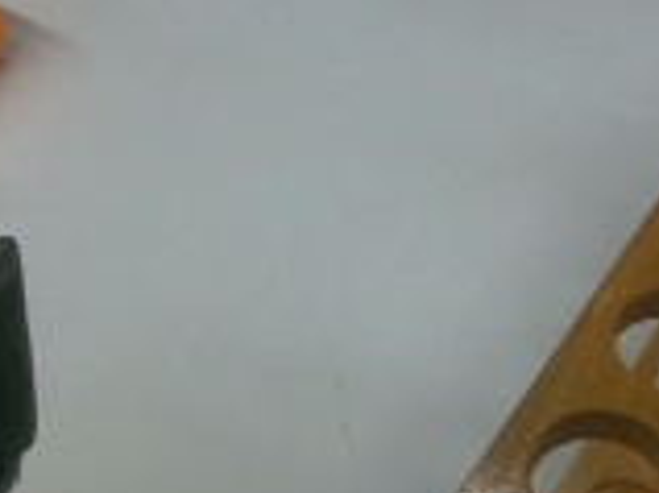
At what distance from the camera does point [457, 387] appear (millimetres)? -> Depth: 245 mm.
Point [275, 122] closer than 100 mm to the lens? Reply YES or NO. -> NO.
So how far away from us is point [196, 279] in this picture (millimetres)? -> I'd say 281 mm.
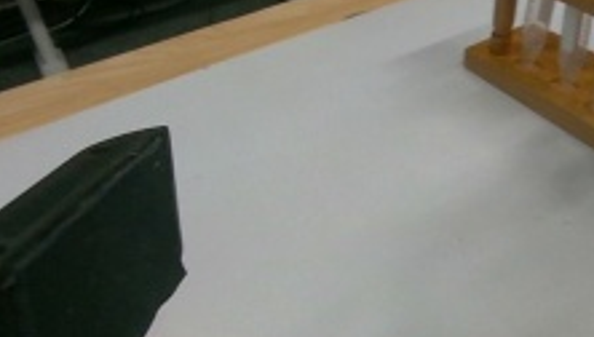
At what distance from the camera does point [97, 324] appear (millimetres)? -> Depth: 75 mm.
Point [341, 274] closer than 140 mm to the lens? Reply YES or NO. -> NO.
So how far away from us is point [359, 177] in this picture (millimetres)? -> I'd say 320 mm.
